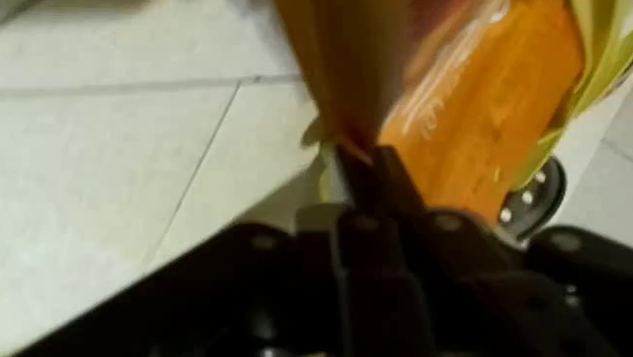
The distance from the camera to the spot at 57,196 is 0.201 meters.
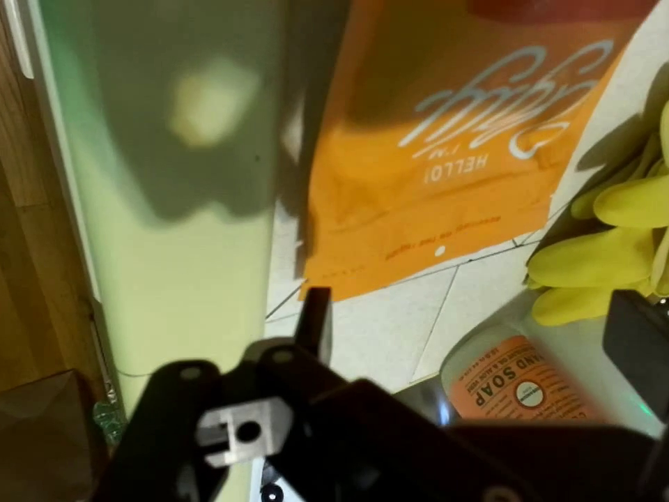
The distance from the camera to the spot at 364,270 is 0.200 meters.
